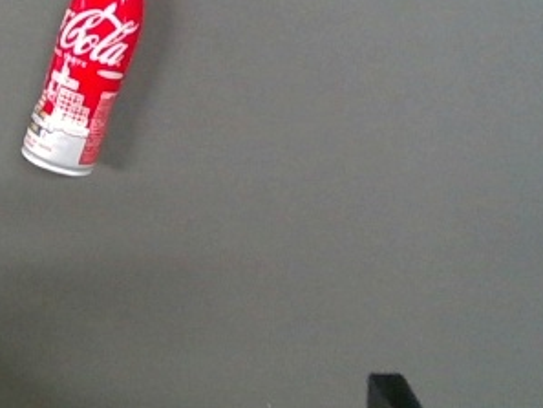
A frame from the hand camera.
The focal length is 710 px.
Input: Depth to point (x=132, y=97), please.
a. 0.340 m b. 0.509 m c. 0.764 m
Output: b. 0.509 m
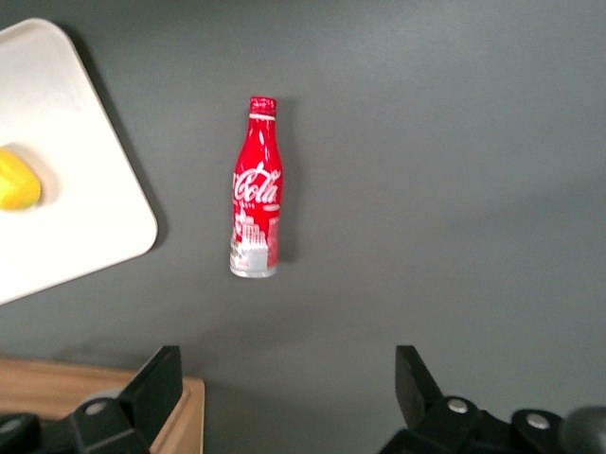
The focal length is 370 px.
Input: Depth to point (x=455, y=45), please.
a. 0.375 m b. 0.533 m c. 0.264 m
Output: a. 0.375 m
